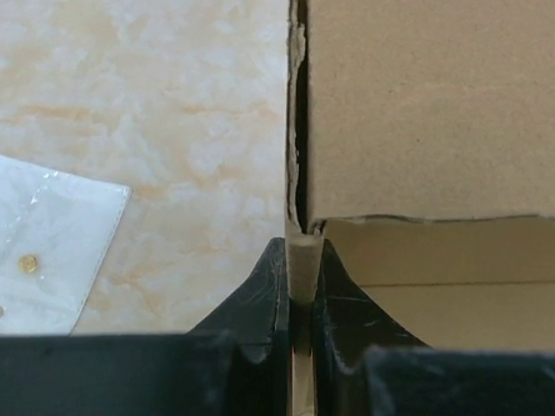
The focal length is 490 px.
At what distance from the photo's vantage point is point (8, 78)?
1.212 ft

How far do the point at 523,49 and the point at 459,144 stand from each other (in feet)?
0.09

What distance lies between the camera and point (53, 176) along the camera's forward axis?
0.33 meters

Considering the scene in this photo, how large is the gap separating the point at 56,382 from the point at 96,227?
0.30 metres

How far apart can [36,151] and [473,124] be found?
33.1cm

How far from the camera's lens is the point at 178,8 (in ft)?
1.32

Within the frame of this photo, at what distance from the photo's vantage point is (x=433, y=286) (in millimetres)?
245

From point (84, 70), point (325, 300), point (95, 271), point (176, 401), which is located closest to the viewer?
point (176, 401)

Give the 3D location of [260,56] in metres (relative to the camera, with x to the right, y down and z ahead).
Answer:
(-0.013, -0.119, 0.381)

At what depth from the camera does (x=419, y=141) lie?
78mm

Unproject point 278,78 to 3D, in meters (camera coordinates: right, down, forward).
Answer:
(0.001, -0.100, 0.372)

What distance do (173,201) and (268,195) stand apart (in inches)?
2.48

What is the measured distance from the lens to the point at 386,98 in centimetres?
8.3

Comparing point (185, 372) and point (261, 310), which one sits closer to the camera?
point (185, 372)

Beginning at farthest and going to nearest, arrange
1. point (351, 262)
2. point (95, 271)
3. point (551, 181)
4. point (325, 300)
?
point (95, 271)
point (351, 262)
point (325, 300)
point (551, 181)

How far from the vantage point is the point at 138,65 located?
376 millimetres

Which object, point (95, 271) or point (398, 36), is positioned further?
point (95, 271)

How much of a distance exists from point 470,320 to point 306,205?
0.667 ft

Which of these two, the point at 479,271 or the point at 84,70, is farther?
the point at 84,70

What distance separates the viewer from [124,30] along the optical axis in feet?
1.28

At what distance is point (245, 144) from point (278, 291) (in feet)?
0.83

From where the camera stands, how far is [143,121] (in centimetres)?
35.4

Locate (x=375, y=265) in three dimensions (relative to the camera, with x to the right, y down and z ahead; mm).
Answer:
(44, 26, 217)
